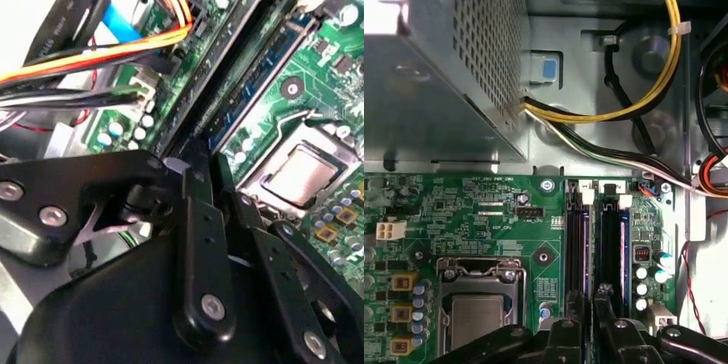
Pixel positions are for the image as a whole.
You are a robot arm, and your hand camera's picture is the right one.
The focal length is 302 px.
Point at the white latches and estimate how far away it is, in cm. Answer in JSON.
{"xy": [586, 196], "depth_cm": 16.8}
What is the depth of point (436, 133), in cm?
11.2
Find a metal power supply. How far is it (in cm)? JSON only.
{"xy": [420, 84], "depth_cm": 6.3}
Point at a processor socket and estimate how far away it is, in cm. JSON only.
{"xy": [476, 311], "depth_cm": 17.4}
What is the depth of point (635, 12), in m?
0.19
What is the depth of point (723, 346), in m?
0.09
